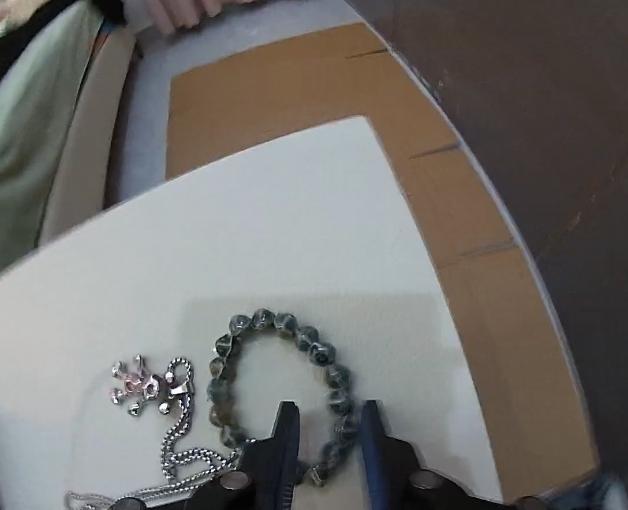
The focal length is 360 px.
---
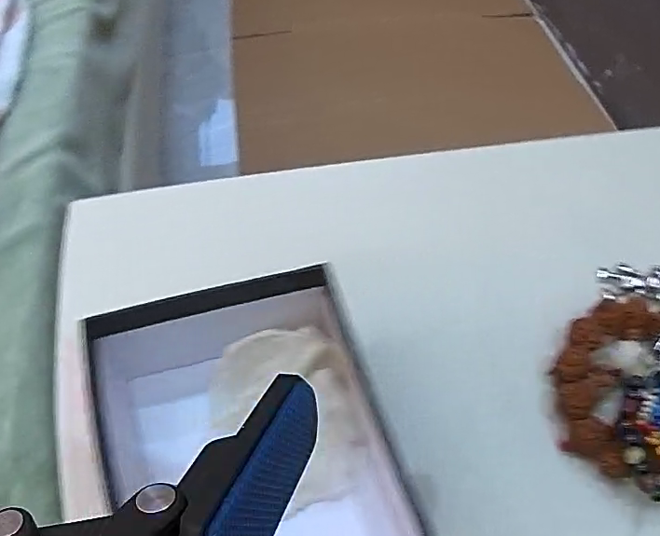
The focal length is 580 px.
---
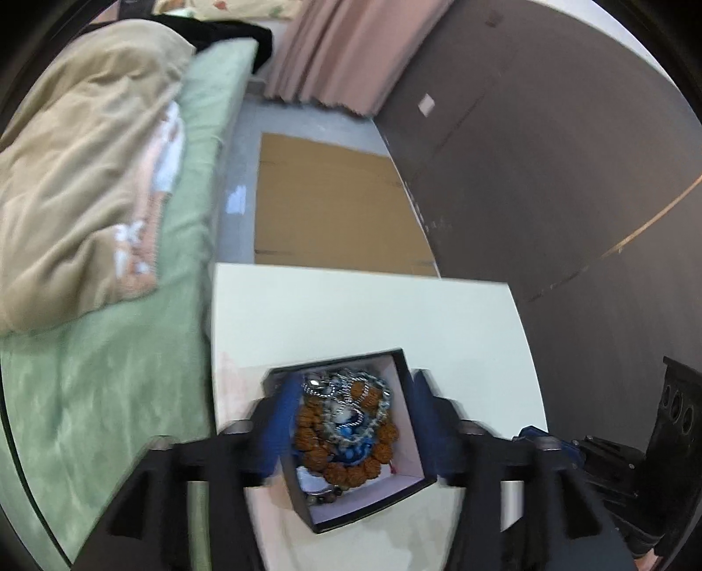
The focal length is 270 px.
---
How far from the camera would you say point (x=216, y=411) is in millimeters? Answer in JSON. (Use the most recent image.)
{"result_mm": 182}
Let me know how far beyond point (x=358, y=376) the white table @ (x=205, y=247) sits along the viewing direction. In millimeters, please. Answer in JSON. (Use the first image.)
{"result_mm": 40}
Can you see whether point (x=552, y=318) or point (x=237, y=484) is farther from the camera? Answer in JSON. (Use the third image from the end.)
{"result": "point (x=552, y=318)"}
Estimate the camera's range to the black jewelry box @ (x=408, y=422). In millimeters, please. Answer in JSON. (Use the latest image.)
{"result_mm": 199}
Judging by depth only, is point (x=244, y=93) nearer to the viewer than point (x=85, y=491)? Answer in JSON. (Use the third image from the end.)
{"result": false}
